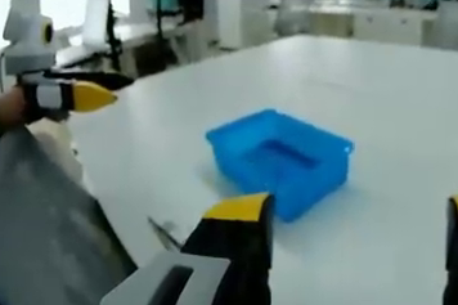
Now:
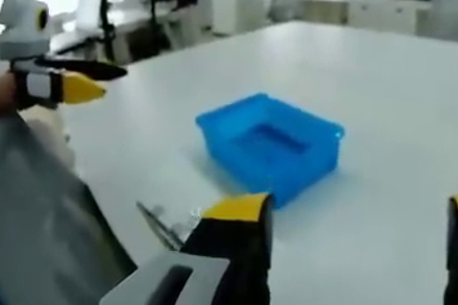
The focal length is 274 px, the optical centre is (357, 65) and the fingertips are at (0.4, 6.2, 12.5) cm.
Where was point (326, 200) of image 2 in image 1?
[335, 214]
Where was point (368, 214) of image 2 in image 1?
[376, 227]
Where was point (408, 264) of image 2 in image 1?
[413, 274]
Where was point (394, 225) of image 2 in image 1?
[401, 237]
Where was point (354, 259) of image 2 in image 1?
[362, 270]
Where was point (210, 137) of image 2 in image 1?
[219, 152]
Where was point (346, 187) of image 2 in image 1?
[355, 201]
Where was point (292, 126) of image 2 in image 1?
[301, 142]
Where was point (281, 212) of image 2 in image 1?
[289, 225]
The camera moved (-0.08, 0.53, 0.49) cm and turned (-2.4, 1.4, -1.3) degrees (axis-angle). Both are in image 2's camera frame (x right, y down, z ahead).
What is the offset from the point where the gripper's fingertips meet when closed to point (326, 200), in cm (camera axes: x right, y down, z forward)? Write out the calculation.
Same point in image 1: (335, 214)
Lens distortion: too large to triangulate
Depth by eye ~ 27.3 cm
Right of the camera ~ -3.5 cm
Down from the camera ~ 14.7 cm
Offset = (right, down, depth) - fingertips = (-3.5, 14.7, 27.3) - (0.4, 6.2, 12.5) = (-3.9, 8.5, 14.8) cm
Between the fingers? no
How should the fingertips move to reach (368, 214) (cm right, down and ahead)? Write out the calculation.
Same point in image 1: (376, 227)
Lens distortion: too large to triangulate
Depth by eye ~ 25.5 cm
Right of the camera ~ 1.1 cm
Down from the camera ~ 15.5 cm
Offset = (right, down, depth) - fingertips = (1.1, 15.5, 25.5) - (0.4, 6.2, 12.5) = (0.7, 9.3, 13.0) cm
Between the fingers? no
